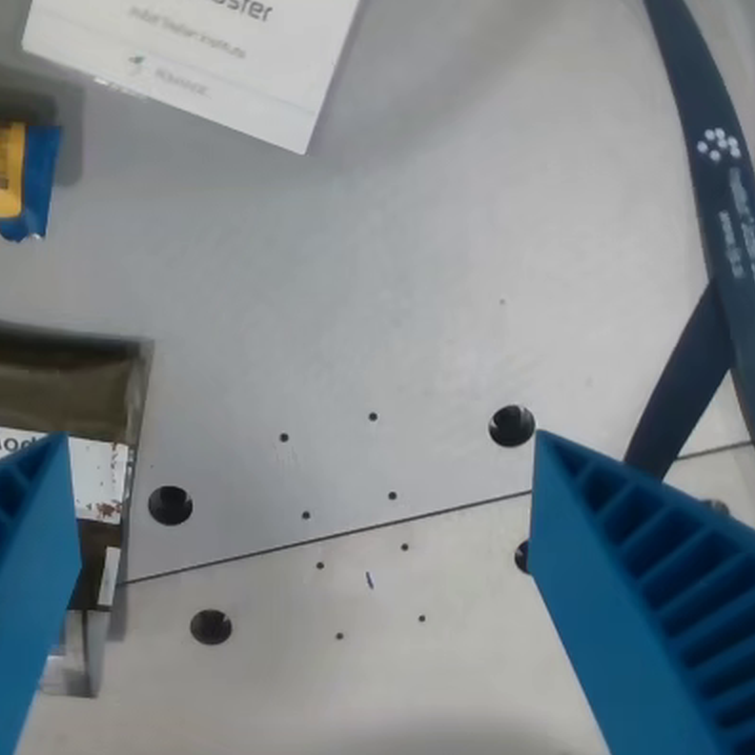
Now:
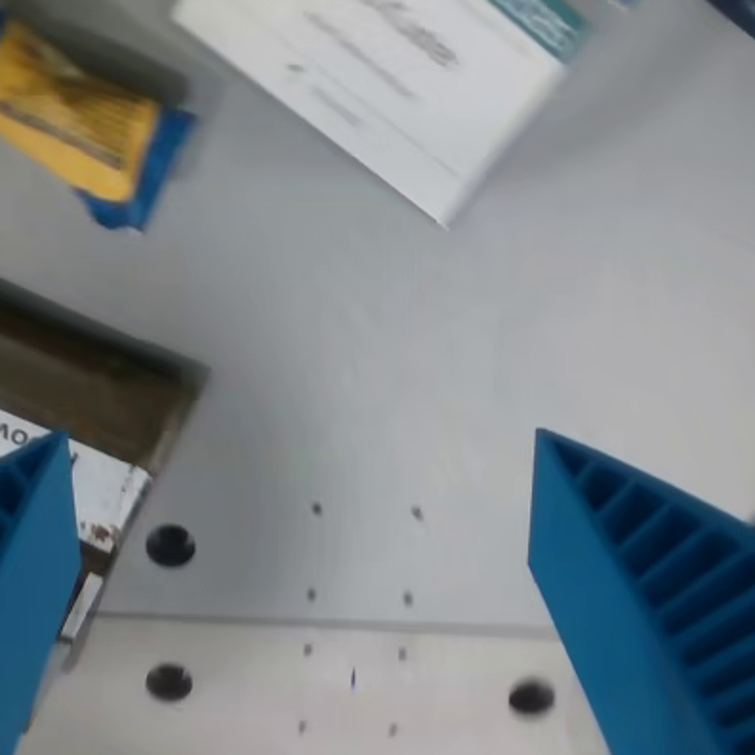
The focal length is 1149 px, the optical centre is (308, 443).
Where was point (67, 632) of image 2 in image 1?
[103, 601]
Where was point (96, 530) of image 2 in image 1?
[102, 508]
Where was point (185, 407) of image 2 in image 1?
[140, 378]
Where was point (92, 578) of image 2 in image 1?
[111, 551]
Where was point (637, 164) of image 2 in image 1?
[457, 51]
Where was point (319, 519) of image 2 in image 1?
[289, 446]
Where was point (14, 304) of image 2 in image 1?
out of view
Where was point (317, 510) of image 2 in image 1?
[285, 439]
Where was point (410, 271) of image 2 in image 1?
[293, 204]
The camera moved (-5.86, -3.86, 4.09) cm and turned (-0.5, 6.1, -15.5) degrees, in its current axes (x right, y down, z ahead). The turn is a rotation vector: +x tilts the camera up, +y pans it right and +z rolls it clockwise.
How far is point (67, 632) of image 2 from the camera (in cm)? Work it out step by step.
Match in image 1: (103, 601)
Lens distortion: small
Corrected for the turn = (103, 601) rotated by (0.5, -6.1, 15.5) degrees = (-59, 516)
Disparity in x = -59 − 67 = -126 px
Pixels from centre = -59 − 308 = -367 px
Depth = (focal length × move right − pixels from centre × move ahead) ÷ disparity = (1149 × (-5.86) − (-367) × 4.09) ÷ (-126) = (-6733.14 − (-1501.03)) ÷ (-126) = -5232.11 ÷ (-126) = 41.5 cm
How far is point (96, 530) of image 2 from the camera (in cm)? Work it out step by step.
Match in image 1: (102, 508)
Lens distortion: small
Corrected for the turn = (102, 508) rotated by (0.5, -6.1, 15.5) degrees = (-35, 424)
Disparity in x = -35 − 96 = -131 px
Pixels from centre = -35 − 308 = -343 px
Depth = (focal length × move right − pixels from centre × move ahead) ÷ disparity = (1149 × (-5.86) − (-343) × 4.09) ÷ (-131) = (-6733.14 − (-1402.87)) ÷ (-131) = -5330.27 ÷ (-131) = 40.7 cm
